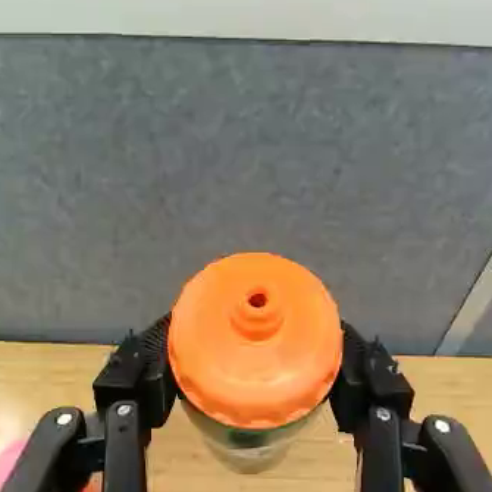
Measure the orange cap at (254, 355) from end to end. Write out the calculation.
True size ≈ 6.6 cm
Opposite edges: (254, 253), (254, 428)
Apparent size = 428 − 253 = 175 px
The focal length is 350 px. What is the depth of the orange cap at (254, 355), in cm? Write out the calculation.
Distance = focal length × true size / apparent size = 350 × 6.6 / 175 = 13.2 cm
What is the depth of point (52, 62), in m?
0.35
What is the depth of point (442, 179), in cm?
42.4
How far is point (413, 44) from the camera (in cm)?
33.6
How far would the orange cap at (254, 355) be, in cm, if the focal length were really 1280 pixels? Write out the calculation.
Distance = focal length × true size / apparent size = 1280 × 6.6 / 175 = 48.3 cm
